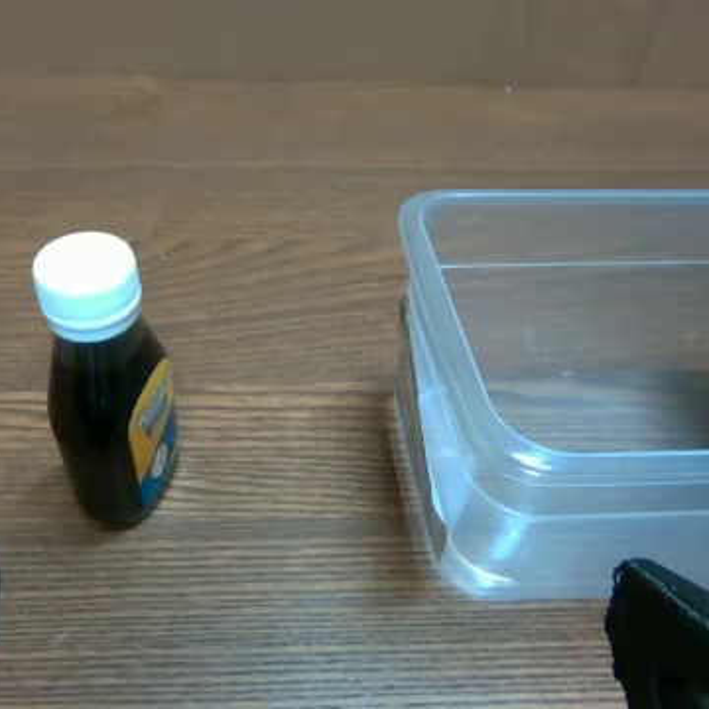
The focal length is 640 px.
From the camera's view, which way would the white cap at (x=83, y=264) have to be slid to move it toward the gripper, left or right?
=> Right.
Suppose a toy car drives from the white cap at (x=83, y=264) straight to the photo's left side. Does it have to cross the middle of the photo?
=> No.
